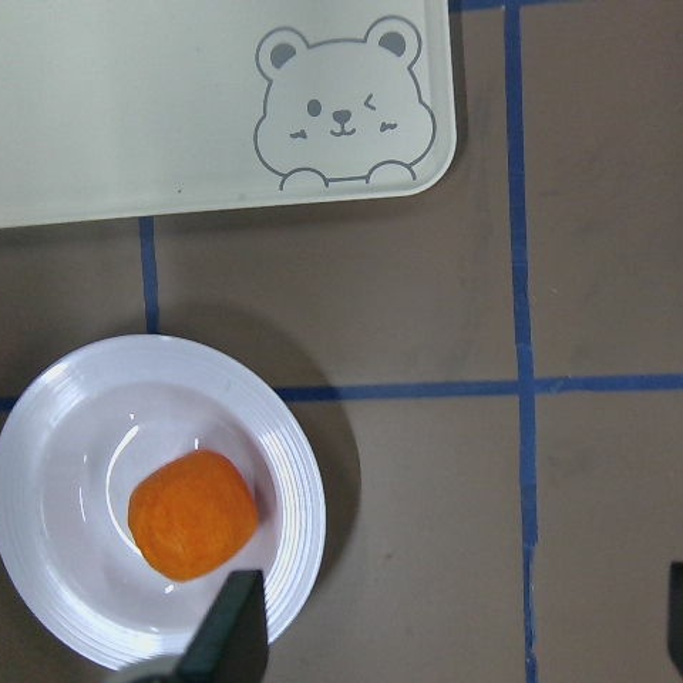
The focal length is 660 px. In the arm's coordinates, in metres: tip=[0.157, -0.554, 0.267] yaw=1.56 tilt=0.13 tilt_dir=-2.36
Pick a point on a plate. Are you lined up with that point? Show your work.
Plate: pixel (121, 406)
Spot straight below the gripper: (474, 422)
Offset right in the picture ~ -0.230 m
Offset up in the picture ~ 0.016 m
Picture right, in the arm's axes = (cos(yaw), sin(yaw)) = (cos(1.56), sin(1.56)) = (0.011, 1.000)
Picture up, in the arm's axes = (-sin(yaw), cos(yaw)) = (-1.000, 0.011)
Move = offset right * picture right + offset up * picture up = -0.230 * (0.011, 1.000) + 0.016 * (-1.000, 0.011) = (-0.019, -0.230) m
New position = tip + move = (0.157, -0.554) + (-0.019, -0.230) = (0.138, -0.784) m
Distance to move = sqrt((-0.019)**2 + (-0.230)**2) = 0.231 m
Lined up (within 0.02 m)? 0.231 >= 0.02, so no
